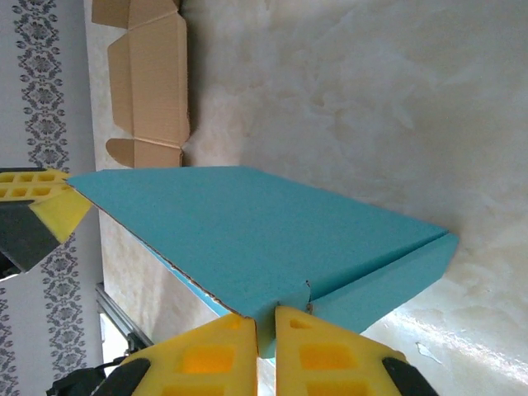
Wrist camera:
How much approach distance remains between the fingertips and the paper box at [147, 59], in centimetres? 40.1cm along the approach axis.
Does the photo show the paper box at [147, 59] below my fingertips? No.
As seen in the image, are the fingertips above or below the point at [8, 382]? The fingertips appear above the point at [8, 382] in the image.
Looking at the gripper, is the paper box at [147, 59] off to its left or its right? From what I can see, left.
